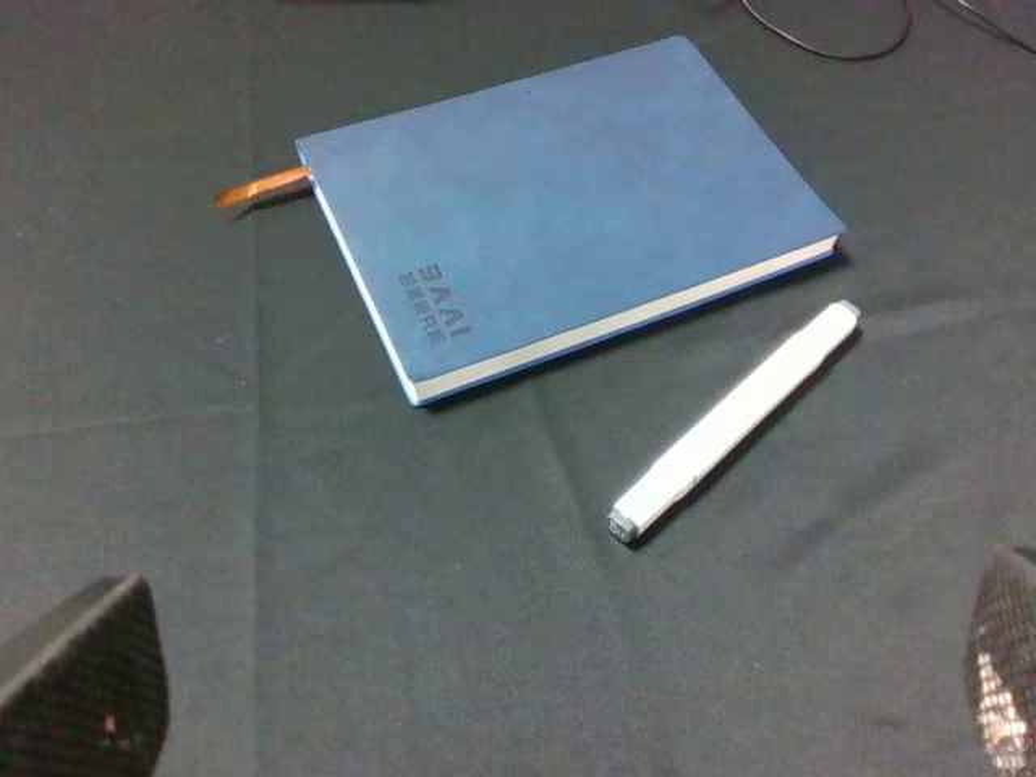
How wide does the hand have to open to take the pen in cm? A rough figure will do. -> About 2 cm
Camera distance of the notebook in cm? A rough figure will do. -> About 44 cm
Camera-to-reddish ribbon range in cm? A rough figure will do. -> About 45 cm
